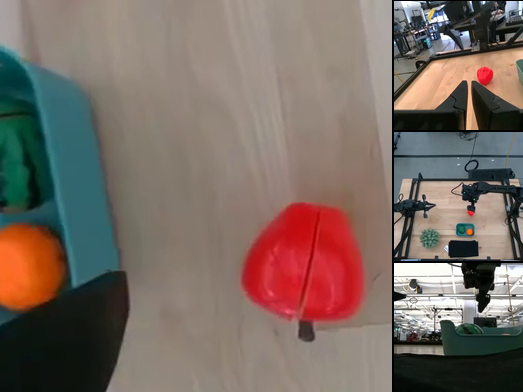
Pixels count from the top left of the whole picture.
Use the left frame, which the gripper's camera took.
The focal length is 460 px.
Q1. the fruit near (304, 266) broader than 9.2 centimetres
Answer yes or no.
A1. No

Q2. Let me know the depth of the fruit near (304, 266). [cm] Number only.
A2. 20.6

